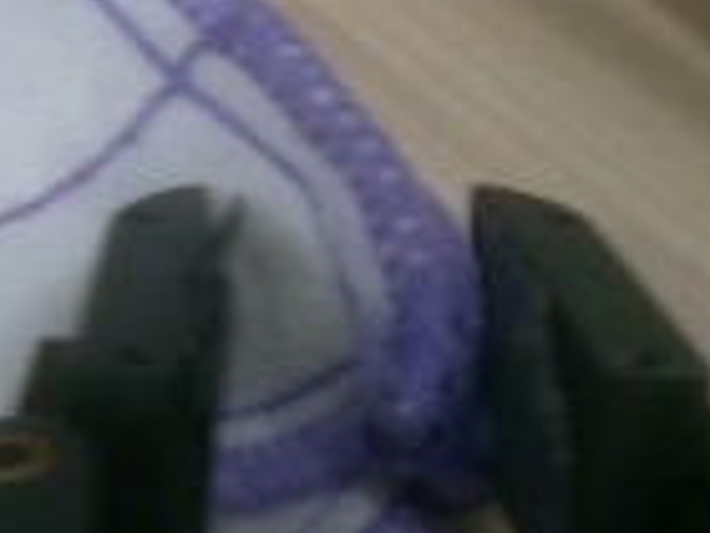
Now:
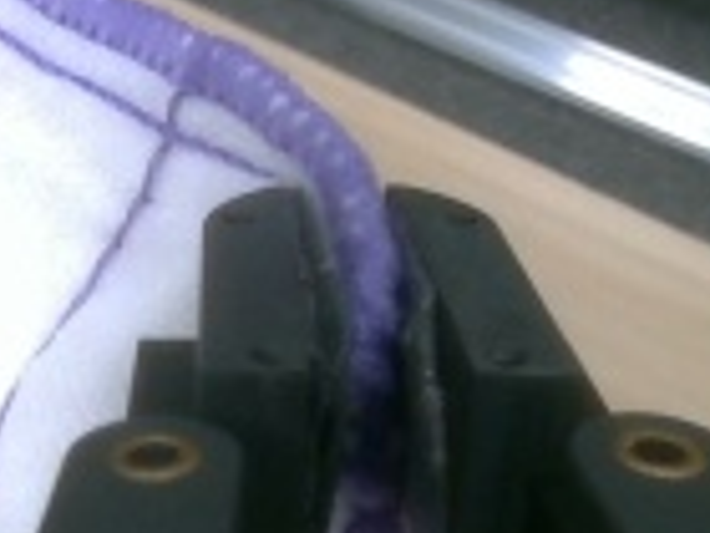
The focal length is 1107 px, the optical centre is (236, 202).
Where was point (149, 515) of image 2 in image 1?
on the gripper
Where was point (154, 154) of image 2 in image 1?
moved
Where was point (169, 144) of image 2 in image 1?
moved
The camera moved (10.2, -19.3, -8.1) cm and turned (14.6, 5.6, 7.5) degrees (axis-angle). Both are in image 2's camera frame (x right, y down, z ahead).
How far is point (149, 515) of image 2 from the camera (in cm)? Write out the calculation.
In image 1: it moves with the camera, so can't triangulate
Depth ≈ 6.2 cm
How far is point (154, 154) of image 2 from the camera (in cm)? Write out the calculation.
In image 1: it moved, so can't triangulate
Depth ≈ 12.2 cm
